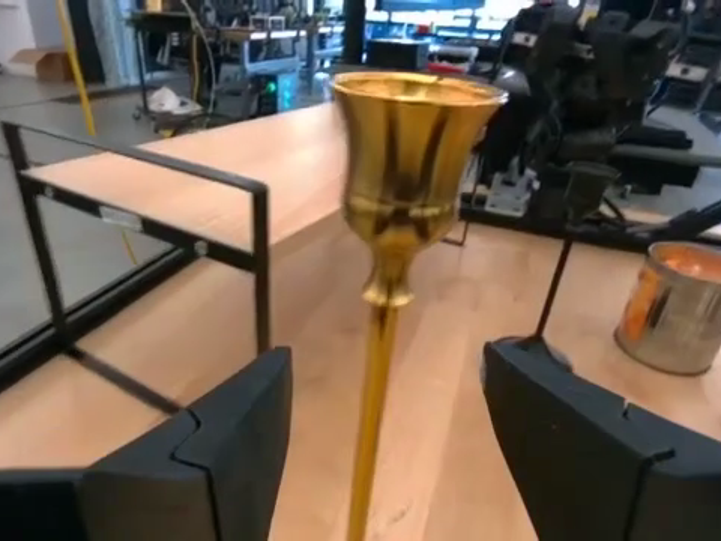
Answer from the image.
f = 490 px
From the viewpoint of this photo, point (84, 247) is 234.1 centimetres away.
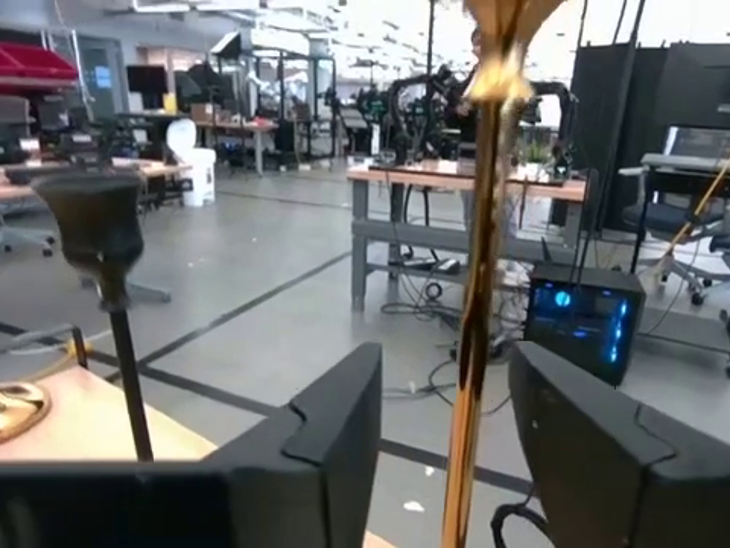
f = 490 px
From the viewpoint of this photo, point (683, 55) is 216.8 centimetres away.
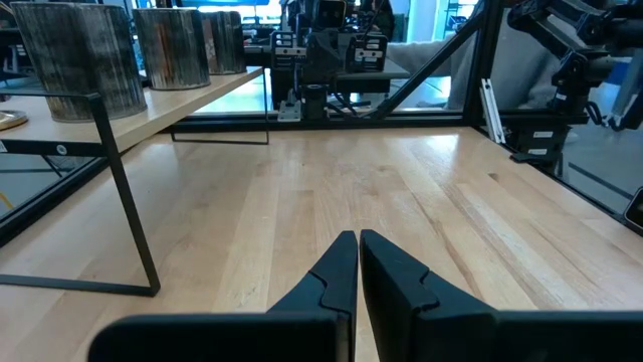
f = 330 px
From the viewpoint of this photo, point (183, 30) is 37.1 centimetres away.
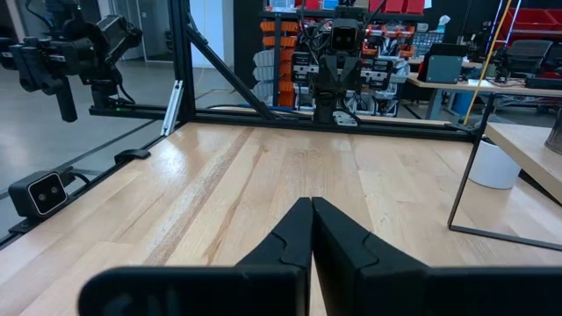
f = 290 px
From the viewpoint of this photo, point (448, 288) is 3.5 centimetres away.
